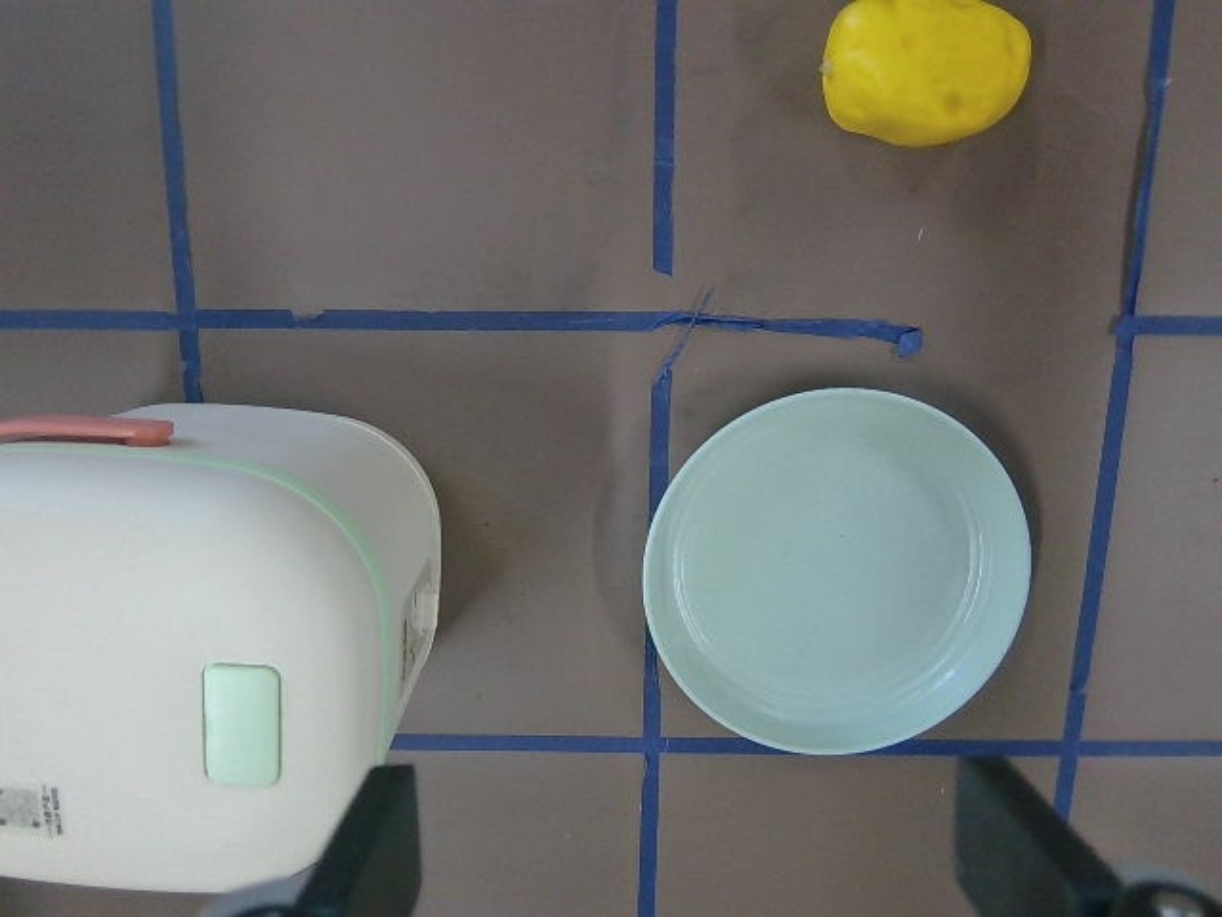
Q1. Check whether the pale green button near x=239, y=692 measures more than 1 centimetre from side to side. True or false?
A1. True.

